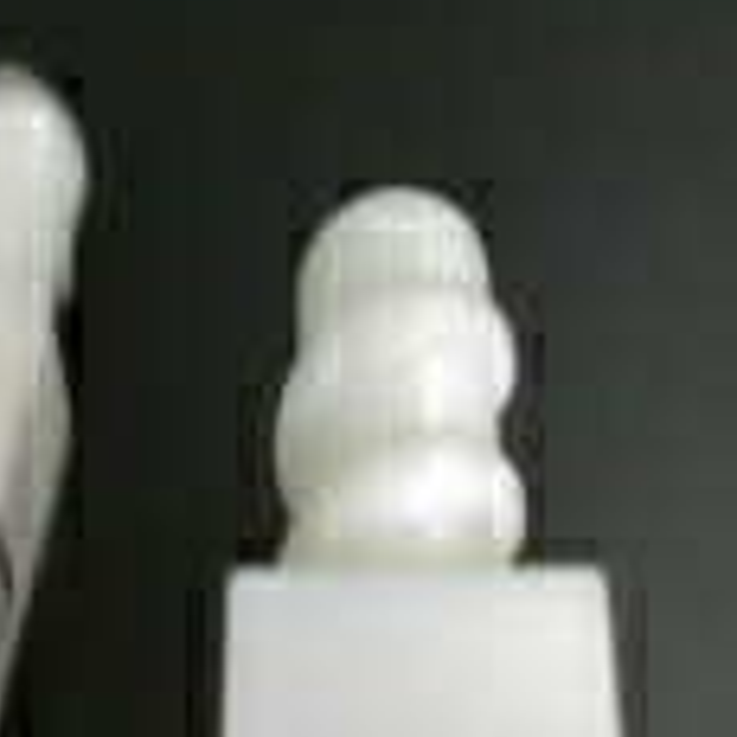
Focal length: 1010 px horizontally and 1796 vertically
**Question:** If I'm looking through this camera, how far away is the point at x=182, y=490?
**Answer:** 194 mm

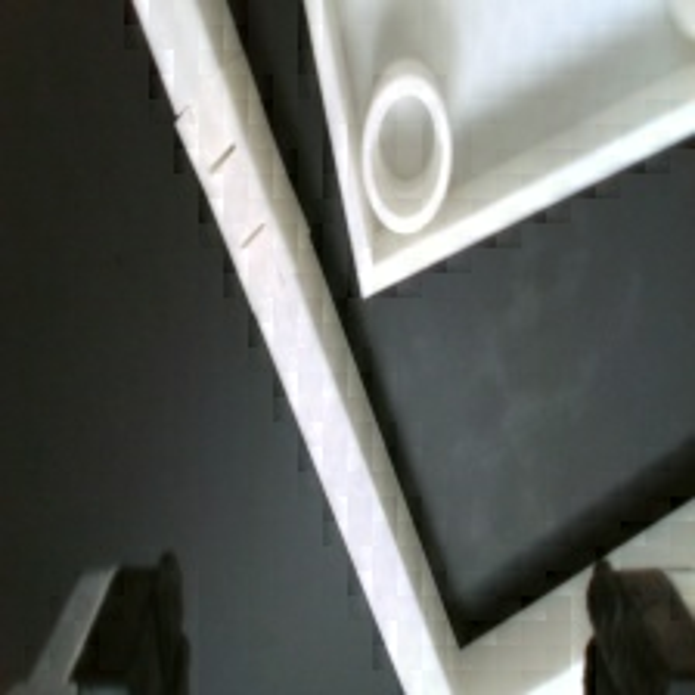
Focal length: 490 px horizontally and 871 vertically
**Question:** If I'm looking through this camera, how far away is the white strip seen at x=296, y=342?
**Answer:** 200 mm

